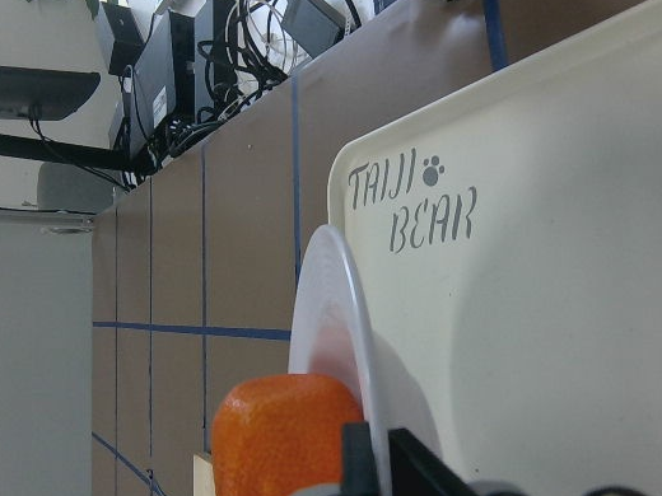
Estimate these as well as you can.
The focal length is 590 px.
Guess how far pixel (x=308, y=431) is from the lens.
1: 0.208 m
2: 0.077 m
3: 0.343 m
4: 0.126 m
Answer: 1: 0.208 m
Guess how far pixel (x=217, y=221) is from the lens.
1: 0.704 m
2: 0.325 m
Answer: 1: 0.704 m
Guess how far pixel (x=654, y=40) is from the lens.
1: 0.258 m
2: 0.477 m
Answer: 1: 0.258 m
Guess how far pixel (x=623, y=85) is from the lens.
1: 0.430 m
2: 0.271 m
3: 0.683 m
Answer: 2: 0.271 m
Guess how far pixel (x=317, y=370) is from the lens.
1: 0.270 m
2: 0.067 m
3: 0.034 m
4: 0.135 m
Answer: 1: 0.270 m
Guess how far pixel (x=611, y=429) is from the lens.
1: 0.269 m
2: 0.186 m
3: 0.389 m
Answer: 1: 0.269 m
